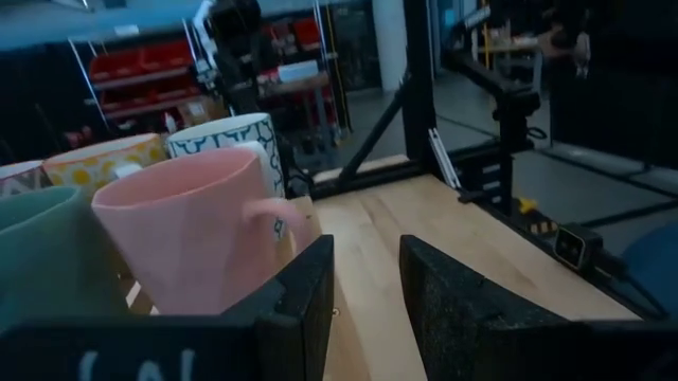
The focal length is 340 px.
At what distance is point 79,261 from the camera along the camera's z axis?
0.183m

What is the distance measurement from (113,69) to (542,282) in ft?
14.825

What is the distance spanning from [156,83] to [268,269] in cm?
432.2

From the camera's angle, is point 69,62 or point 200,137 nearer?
point 200,137

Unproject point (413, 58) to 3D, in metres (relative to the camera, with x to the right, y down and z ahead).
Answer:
(0.156, -0.291, 0.737)

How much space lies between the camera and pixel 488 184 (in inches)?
35.06

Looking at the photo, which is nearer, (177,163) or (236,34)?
(177,163)

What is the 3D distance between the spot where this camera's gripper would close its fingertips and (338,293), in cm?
39.0

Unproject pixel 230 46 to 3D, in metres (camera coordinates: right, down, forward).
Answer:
(-0.177, -0.237, 0.546)

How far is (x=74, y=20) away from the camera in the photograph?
150.68 inches

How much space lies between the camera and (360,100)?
555.4 centimetres

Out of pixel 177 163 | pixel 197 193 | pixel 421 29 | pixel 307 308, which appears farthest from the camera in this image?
pixel 421 29

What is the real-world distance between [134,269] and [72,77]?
4.762 metres

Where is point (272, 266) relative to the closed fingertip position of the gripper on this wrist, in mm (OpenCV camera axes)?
(-51, 25, 97)

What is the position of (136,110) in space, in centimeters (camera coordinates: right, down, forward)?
(-218.1, -88.5, 361.9)

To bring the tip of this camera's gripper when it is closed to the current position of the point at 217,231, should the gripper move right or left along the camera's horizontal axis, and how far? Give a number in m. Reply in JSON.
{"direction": "left", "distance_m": 0.071}

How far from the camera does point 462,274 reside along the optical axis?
0.250 feet

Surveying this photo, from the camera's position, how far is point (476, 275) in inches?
2.98

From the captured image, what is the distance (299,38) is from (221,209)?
589mm

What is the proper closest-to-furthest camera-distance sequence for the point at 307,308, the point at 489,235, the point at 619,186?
the point at 307,308
the point at 489,235
the point at 619,186

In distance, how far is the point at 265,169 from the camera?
217 mm

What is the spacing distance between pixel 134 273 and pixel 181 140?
106 millimetres

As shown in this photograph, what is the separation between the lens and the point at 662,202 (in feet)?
7.617

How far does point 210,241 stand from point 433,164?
722 mm

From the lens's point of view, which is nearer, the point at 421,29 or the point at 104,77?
the point at 421,29

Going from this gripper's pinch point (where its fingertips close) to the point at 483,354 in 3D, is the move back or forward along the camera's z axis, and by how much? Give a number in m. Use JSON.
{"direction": "back", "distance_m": 0.051}

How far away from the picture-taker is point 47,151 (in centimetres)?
371.7
